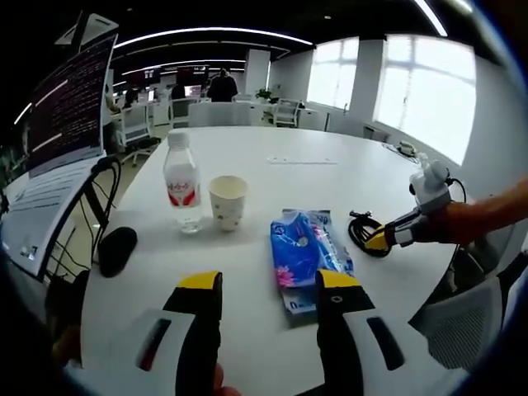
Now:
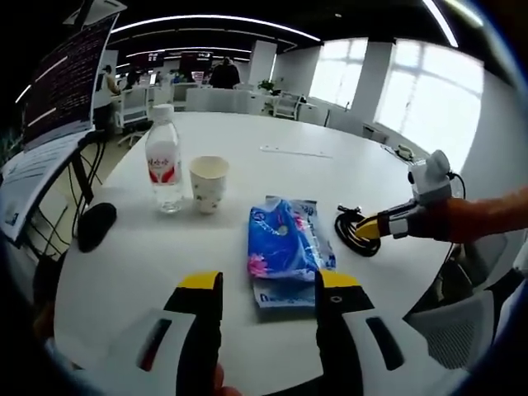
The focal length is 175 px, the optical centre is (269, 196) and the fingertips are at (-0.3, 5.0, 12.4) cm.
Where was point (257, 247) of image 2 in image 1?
[282, 260]
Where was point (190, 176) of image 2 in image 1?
[210, 196]
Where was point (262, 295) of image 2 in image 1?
[292, 303]
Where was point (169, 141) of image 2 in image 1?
[186, 165]
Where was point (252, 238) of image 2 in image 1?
[275, 251]
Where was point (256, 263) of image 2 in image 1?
[283, 274]
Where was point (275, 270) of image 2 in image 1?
[300, 279]
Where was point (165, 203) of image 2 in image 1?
[185, 224]
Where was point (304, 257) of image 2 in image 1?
[326, 265]
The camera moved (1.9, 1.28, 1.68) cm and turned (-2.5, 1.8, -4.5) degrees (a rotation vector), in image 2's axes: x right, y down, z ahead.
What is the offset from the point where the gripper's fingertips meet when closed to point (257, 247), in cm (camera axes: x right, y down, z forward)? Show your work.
Match in image 1: (282, 260)
Lens distortion: small
Without the rotation = (282, 260) rotated by (2.5, -1.8, 4.5) degrees = (272, 252)
Parallax in x = 272 − 257 = 15 px
Pixels from centre = 272 − 269 = 3 px
Depth = (focal length × move right − pixels from centre × move ahead) / parallax = (175 × 1.9 − 3 × 1.68) / 15 = (332.5 − 5.04) / 15 = 327.46 / 15 = 21.8 cm
Right of the camera ≈ -1.5 cm
Down from the camera ≈ 6.6 cm
From the fingertips = (right, down, depth) − fingertips = (-1.5, 6.6, 21.8) − (-0.3, 5.0, 12.4) = (-1.2, 1.6, 9.4) cm
Would the fingertips close on that exact spot? no
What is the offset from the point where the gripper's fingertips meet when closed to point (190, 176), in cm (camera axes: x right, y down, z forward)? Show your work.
Match in image 1: (210, 196)
Lens distortion: too large to triangulate
Estimated depth ≈ 24.3 cm
Right of the camera ≈ -11.7 cm
Down from the camera ≈ -3.0 cm
From the fingertips = (right, down, depth) − fingertips = (-11.7, -3.0, 24.3) − (-0.3, 5.0, 12.4) = (-11.4, -8.0, 11.9) cm
Would the fingertips close on that exact spot? no
